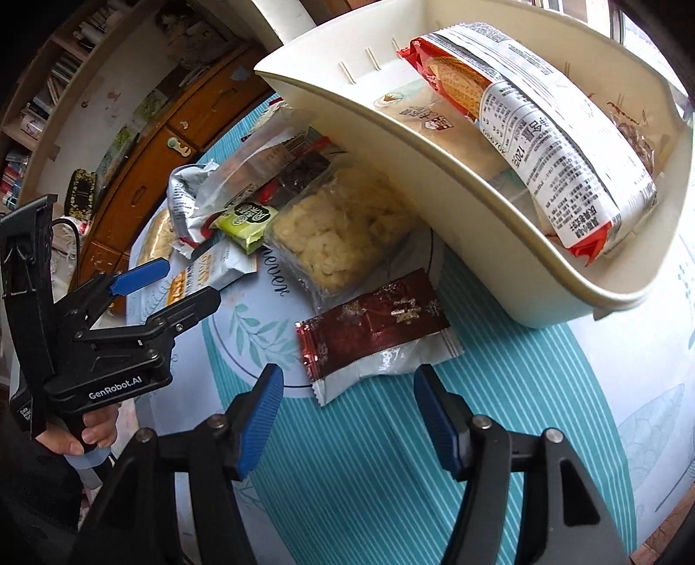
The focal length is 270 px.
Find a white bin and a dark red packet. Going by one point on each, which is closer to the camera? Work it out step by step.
White bin: at (334, 71), depth ~ 21.2 cm
Dark red packet: at (402, 312), depth ~ 14.4 cm
Depths: 14.4 < 21.2
Closer to the camera: dark red packet
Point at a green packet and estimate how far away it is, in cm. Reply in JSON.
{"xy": [244, 222], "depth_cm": 19.0}
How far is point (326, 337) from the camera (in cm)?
15.3
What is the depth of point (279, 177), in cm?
18.5
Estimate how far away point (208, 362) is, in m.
0.206
